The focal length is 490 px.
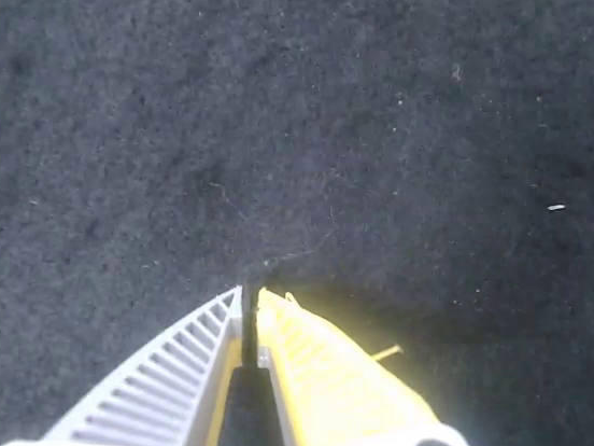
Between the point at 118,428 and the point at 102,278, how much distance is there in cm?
7.4

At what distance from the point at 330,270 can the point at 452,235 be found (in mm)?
37

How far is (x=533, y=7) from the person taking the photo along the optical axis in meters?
0.15

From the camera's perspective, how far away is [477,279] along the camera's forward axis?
0.467ft

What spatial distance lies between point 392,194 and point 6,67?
0.12 meters

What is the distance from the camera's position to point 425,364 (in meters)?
0.14

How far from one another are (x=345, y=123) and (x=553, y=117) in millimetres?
61

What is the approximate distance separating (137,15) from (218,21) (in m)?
0.03

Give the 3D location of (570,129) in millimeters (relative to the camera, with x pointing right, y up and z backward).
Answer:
(80, 27, -144)

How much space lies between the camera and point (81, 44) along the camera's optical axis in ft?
0.50

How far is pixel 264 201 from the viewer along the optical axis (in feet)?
0.48

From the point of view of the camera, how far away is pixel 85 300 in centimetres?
14.9

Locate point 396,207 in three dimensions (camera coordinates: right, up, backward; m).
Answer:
(0.029, 0.005, -0.144)

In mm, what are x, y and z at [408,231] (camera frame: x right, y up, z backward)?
(33, -2, -144)

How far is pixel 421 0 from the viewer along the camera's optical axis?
14.8 centimetres

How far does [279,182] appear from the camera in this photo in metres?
0.15

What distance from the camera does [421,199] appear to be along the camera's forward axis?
14.4 centimetres
